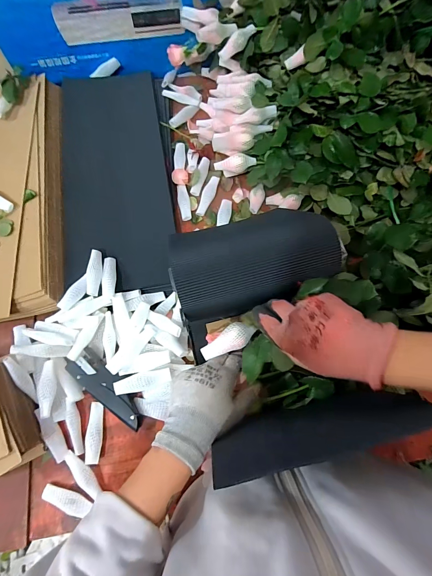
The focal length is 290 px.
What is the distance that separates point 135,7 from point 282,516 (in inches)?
36.29

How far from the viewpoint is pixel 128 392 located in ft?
1.51

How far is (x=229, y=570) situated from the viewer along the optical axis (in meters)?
0.20

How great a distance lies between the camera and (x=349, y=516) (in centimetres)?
21.7

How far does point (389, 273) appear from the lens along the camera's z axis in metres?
0.42

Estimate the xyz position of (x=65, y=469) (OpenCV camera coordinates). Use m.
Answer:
(-0.236, 0.283, 0.454)

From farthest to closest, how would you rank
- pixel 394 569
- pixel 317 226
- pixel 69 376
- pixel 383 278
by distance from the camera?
1. pixel 69 376
2. pixel 383 278
3. pixel 317 226
4. pixel 394 569

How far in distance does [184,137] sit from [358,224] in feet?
1.40

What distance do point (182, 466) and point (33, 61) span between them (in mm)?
920

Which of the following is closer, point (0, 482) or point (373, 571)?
point (373, 571)

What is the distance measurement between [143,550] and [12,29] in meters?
0.96

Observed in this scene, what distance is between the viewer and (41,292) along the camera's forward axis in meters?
0.49

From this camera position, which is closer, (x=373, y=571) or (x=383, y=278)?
(x=373, y=571)

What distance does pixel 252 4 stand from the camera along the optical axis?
1.912ft

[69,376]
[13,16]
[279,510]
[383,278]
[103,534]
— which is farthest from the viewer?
[13,16]

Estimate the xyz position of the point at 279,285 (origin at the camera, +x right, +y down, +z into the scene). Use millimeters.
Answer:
(82, -4, 375)

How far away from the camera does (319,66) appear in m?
0.60

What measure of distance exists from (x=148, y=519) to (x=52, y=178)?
1.970ft

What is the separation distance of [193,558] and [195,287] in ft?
0.84

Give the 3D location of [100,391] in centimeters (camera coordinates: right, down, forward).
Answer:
(-18.7, 16.8, 47.0)

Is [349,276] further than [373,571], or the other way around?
[349,276]

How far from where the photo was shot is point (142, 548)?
0.27 m

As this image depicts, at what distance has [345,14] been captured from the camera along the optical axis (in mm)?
539
